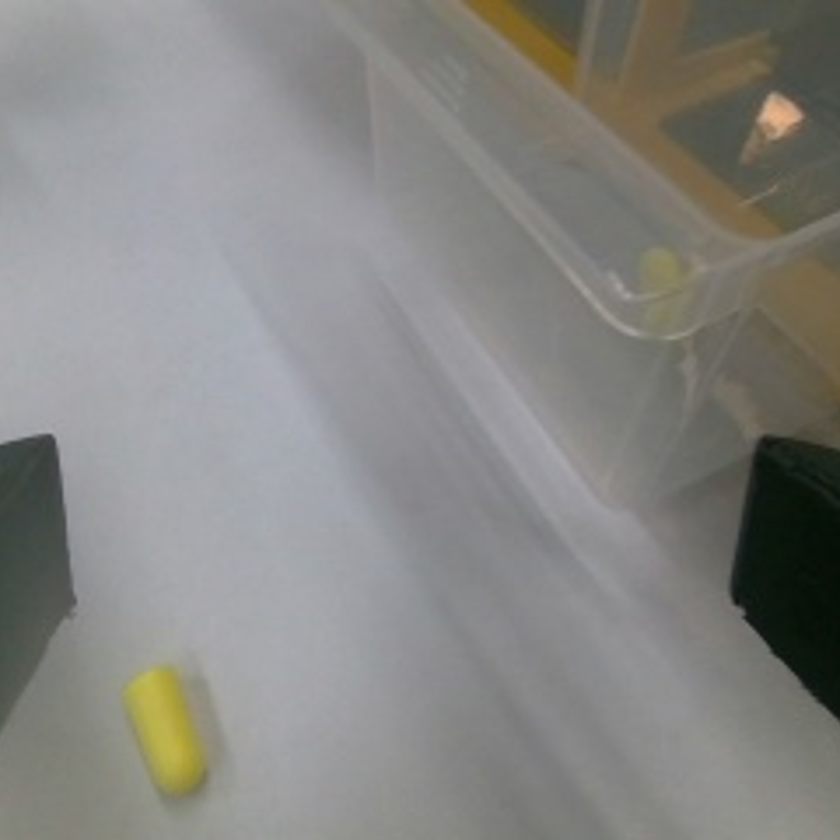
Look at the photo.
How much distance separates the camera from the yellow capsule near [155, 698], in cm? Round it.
16
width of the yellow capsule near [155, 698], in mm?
12
